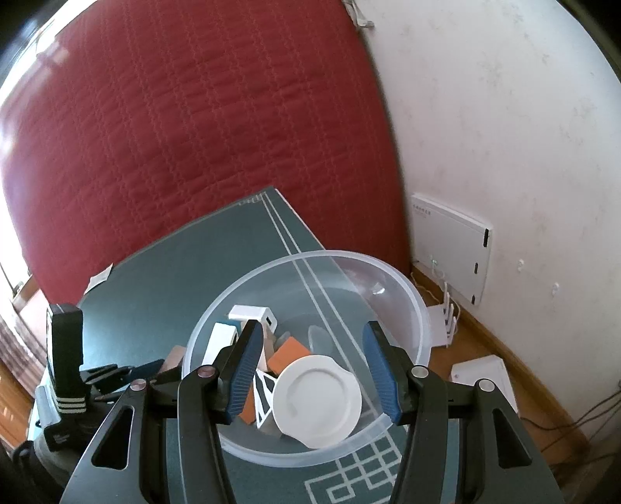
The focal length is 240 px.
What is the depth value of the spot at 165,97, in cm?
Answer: About 51 centimeters.
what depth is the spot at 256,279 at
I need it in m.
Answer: I'd say 0.27 meters.
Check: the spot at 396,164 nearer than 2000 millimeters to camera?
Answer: yes
